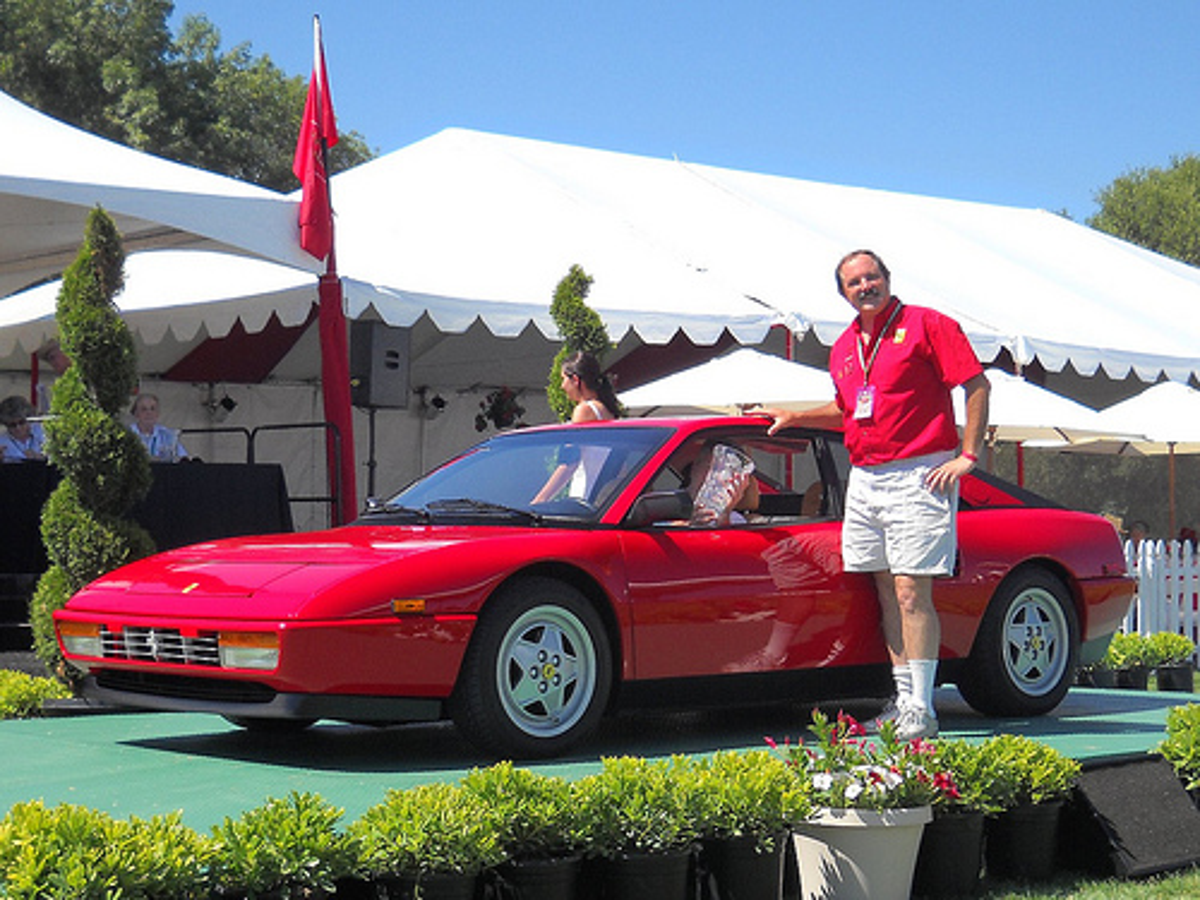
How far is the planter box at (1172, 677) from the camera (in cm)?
1108.6
